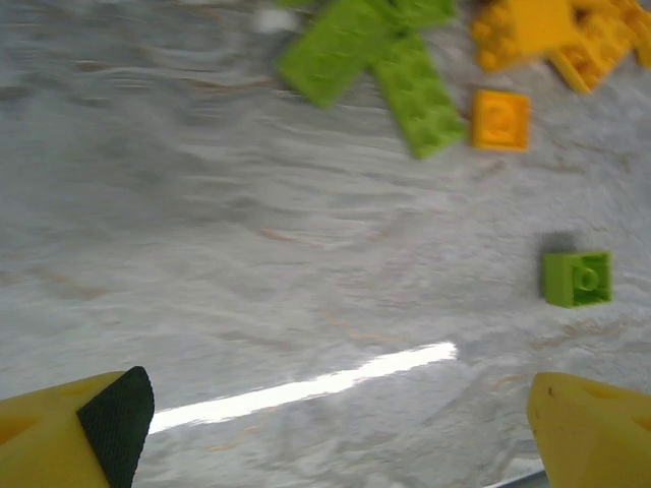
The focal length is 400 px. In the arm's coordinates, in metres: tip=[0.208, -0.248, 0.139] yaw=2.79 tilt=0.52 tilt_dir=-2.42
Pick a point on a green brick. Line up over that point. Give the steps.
Green brick: pixel (351, 33)
Spot straight below the gripper: (274, 311)
Gap right in the image ≈ 0.036 m
Gap up in the image ≈ 0.143 m
Image right, in the arm's axes = (cos(yaw), sin(yaw)) = (cos(2.79), sin(2.79)) = (-0.939, 0.344)
Image up, in the arm's axes = (-sin(yaw), cos(yaw)) = (-0.344, -0.939)
Move = gap right * image right + gap up * image up = 0.036 * (-0.939, 0.344) + 0.143 * (-0.344, -0.939) = (-0.083, -0.122) m
New position = tip + move = (0.208, -0.248) + (-0.083, -0.122) = (0.125, -0.370) m
Distance to move = sqrt((-0.083)^2 + (-0.122)^2) = 0.148 m
Lined up already (within 0.02 m)? 0.148 >= 0.02, so no
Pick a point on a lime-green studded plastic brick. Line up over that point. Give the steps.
Lime-green studded plastic brick: pixel (577, 279)
Spot straight below the gripper: (274, 311)
Gap right in the image ≈ 0.176 m
Gap up in the image ≈ 0.016 m
Image right, in the arm's axes = (cos(yaw), sin(yaw)) = (cos(2.79), sin(2.79)) = (-0.939, 0.344)
Image up, in the arm's axes = (-sin(yaw), cos(yaw)) = (-0.344, -0.939)
Move = gap right * image right + gap up * image up = 0.176 * (-0.939, 0.344) + 0.016 * (-0.344, -0.939) = (-0.171, 0.046) m
New position = tip + move = (0.208, -0.248) + (-0.171, 0.046) = (0.037, -0.202) m
Distance to move = sqrt((-0.171)^2 + 0.046^2) = 0.177 m
Lined up already (within 0.02 m)? 0.177 >= 0.02, so no
